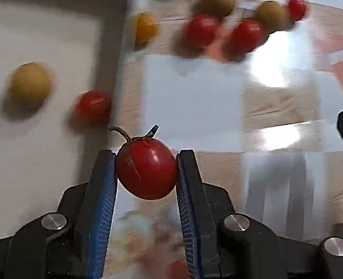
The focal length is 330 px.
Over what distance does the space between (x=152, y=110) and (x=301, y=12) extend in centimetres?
13.9

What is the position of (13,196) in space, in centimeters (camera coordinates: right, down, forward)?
(-9.2, 3.7, 17.8)

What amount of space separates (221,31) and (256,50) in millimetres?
30

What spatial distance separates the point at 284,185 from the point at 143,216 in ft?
0.316

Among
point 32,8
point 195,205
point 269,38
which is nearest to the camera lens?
point 195,205

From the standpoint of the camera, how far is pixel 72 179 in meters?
0.188

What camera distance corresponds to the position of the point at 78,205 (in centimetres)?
9.5

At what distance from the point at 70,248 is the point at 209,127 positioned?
14.7 centimetres

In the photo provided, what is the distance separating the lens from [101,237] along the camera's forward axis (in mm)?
86

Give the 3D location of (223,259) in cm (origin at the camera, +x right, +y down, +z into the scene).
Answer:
(1.3, 3.1, 7.9)

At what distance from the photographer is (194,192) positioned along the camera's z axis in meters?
0.100

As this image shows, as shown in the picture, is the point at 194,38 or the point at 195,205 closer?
the point at 195,205

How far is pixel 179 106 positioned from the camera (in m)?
0.211

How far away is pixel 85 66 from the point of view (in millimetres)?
200

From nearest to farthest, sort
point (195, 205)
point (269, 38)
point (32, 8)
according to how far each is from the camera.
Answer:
point (195, 205) → point (32, 8) → point (269, 38)

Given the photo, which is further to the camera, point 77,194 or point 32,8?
point 32,8

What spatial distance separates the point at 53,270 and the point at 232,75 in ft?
0.597

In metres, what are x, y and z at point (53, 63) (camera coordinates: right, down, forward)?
(-0.075, -0.047, 0.196)

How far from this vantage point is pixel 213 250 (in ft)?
0.264

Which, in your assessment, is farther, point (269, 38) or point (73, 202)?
point (269, 38)

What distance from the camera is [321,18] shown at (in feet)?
0.808

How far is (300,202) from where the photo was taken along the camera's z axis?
21.6cm

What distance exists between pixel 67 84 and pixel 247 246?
15.8 cm
